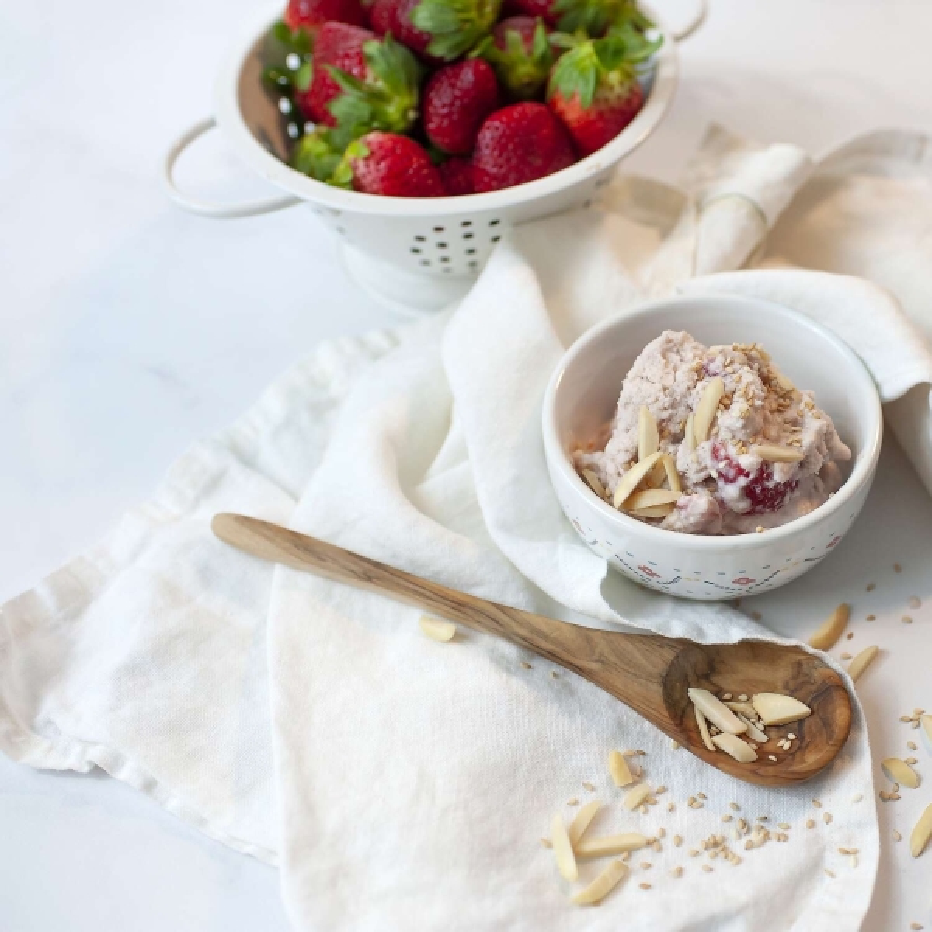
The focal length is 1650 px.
**I'm curious how wide the red strawberry near (x=597, y=90) is. Give it in centimeters.**
3.8

**I'm curious how wide the sliced almond near (x=611, y=845) is. Give it in centimeters.**
0.6

**I'm curious how wide the white ceramic bowl near (x=696, y=553) is. Give it in centimeters.**
12.1

**The wooden spoon: how long (centimeters)?**
23.3

**Give the 3D distance separating the sliced almond near (x=611, y=845) and the red strawberry near (x=597, y=90). Give it in centimeters.**
29.3

**What's the physical length of the sliced almond near (x=611, y=845) (centimeters)?**
2.4

